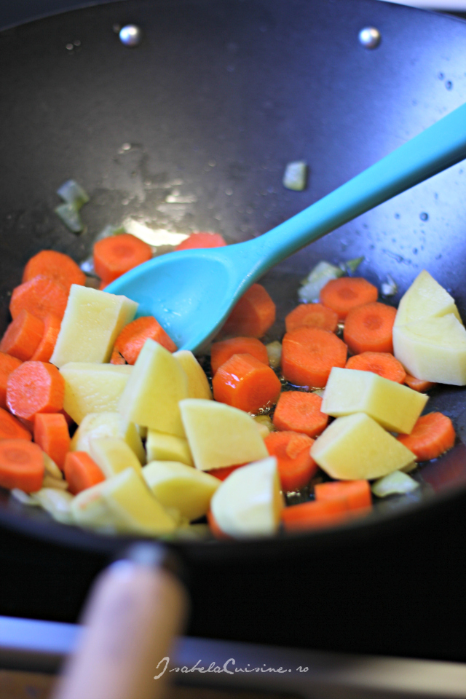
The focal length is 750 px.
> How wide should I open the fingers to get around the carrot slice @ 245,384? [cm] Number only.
2.4
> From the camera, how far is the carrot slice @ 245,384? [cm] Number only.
26.4
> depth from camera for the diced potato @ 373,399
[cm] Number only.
24.4
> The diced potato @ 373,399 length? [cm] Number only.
3.3
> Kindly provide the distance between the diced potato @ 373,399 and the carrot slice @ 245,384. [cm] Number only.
4.6
